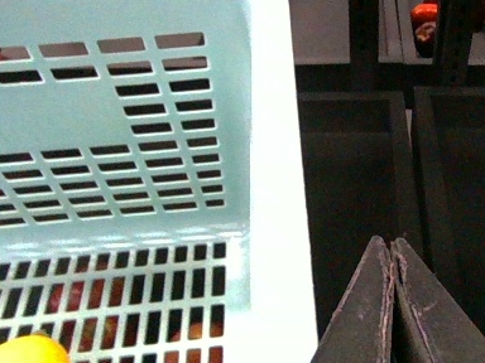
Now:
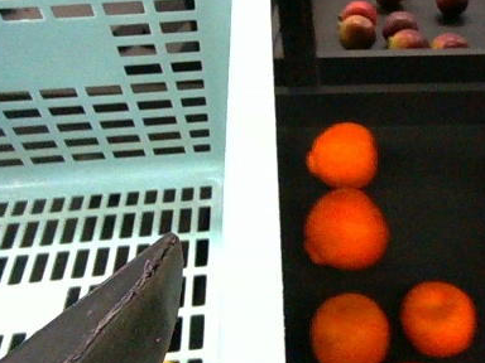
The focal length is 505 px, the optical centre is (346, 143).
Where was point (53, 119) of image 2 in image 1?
[56, 178]
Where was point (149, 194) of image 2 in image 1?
[160, 253]
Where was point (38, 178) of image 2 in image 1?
[41, 237]
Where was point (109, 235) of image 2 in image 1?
[118, 300]
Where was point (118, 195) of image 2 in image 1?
[126, 255]
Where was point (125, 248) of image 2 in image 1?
[135, 316]
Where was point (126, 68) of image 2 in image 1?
[134, 128]
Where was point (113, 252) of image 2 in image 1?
[122, 321]
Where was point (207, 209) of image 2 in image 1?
[222, 270]
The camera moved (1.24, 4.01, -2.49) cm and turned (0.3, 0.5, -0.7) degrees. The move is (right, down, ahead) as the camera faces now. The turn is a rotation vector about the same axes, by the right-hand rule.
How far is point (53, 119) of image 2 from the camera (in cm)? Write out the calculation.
Match in image 1: (56, 178)
Lens distortion: small
With the camera's turn undone = (56, 178) rotated by (-0.3, -0.5, 0.7) degrees = (50, 177)
Parallax in y = 177 - 119 = 58 px
Pixels from centre = 177 - 143 = 34 px
Depth = (focal length * move down - pixels from centre * move ahead) / parallax = (505 * 4.01 - 34 * (-2.49)) / 58 = (2025.05 - (-84.66)) / 58 = 2109.71 / 58 = 36.4 cm
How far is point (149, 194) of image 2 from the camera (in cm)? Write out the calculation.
Match in image 1: (160, 253)
Lens distortion: small
With the camera's turn undone = (160, 253) rotated by (-0.3, -0.5, 0.7) degrees = (153, 254)
Parallax in y = 254 - 194 = 60 px
Pixels from centre = 254 - 143 = 111 px
Depth = (focal length * move down - pixels from centre * move ahead) / parallax = (505 * 4.01 - 111 * (-2.49)) / 60 = (2025.05 - (-276.39)) / 60 = 2301.44 / 60 = 38.4 cm
